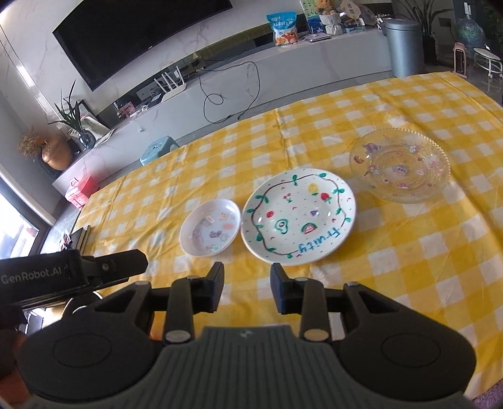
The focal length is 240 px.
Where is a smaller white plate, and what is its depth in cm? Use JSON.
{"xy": [210, 229], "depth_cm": 33.7}
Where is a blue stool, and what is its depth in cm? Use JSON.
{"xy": [161, 147], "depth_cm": 128.4}
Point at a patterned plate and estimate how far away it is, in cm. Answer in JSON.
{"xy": [299, 216], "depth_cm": 28.7}
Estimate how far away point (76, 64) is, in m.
1.151
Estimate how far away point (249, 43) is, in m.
1.361
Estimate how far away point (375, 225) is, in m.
0.243
